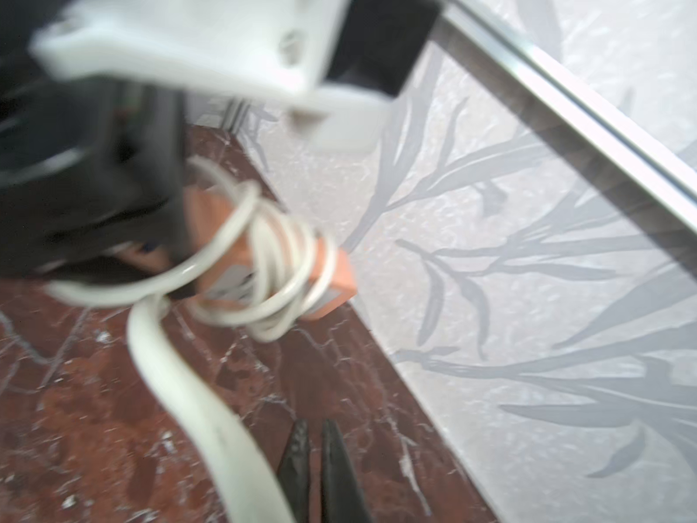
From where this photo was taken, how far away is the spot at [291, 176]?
609 millimetres

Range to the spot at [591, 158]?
376 millimetres

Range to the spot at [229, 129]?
650 millimetres

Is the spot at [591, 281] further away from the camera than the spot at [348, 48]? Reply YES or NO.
YES

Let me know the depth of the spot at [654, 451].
395 millimetres

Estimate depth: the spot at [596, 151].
373 millimetres

